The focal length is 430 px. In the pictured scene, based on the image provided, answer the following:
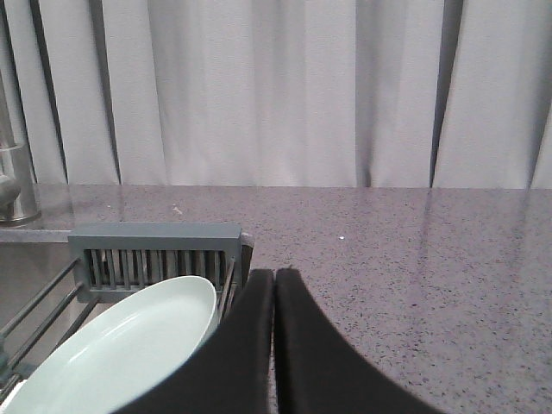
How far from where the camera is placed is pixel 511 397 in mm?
258

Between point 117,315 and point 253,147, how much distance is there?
0.31 meters

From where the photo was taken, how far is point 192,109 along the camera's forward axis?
2.007 feet

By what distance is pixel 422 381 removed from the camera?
270mm

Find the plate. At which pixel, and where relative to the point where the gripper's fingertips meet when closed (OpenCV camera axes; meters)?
(112, 354), offset (-0.136, 0.108, 0.242)

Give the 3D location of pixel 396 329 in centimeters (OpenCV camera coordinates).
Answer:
(9.0, 10.3, 31.9)

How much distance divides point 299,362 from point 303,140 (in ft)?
1.81

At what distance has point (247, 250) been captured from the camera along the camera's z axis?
459 millimetres

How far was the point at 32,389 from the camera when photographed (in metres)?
0.34

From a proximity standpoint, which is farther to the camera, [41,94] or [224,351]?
[41,94]

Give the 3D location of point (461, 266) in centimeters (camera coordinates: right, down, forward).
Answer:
(17.6, 7.2, 40.5)

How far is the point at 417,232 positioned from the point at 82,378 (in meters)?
0.36

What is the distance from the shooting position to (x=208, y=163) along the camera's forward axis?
63.8cm

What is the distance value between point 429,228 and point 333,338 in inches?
17.27

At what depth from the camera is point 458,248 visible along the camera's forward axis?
1.449ft

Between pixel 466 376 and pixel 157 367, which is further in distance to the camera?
pixel 157 367

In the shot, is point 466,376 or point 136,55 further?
point 136,55

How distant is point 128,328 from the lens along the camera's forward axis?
386 millimetres
